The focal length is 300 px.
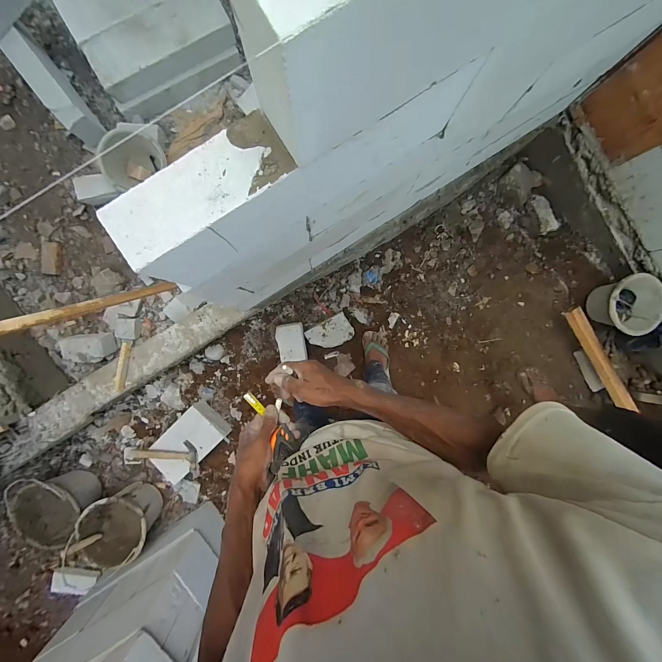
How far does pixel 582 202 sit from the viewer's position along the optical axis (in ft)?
4.50

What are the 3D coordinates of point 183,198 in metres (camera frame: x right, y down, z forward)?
(-0.204, -0.183, 0.419)

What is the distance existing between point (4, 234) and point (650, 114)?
9.040ft

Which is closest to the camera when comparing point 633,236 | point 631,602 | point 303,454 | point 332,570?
point 631,602

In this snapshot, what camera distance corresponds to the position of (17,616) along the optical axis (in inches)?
63.57

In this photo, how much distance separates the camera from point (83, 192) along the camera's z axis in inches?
54.87

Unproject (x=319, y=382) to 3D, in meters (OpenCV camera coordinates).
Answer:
(-0.019, 0.086, 0.503)

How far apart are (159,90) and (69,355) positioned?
1337 millimetres

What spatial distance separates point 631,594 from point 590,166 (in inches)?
66.56

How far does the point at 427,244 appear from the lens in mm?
1486

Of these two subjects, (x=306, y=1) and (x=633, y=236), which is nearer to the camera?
(x=306, y=1)

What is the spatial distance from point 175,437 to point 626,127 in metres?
2.16

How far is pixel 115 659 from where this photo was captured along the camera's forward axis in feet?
2.82

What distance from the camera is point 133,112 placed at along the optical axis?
1.42 metres

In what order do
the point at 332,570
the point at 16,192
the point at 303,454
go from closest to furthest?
the point at 332,570
the point at 303,454
the point at 16,192

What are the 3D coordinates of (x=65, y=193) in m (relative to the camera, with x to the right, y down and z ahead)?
(-1.289, -0.669, 1.467)

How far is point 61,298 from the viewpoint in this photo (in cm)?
153.4

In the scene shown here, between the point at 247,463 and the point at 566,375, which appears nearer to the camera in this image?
the point at 247,463

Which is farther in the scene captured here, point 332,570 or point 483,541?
point 332,570

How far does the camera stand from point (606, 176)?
125.2 cm

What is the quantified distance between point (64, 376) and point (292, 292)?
4.091ft

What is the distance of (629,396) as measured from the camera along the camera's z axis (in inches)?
50.72

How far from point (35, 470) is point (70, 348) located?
60.2 cm
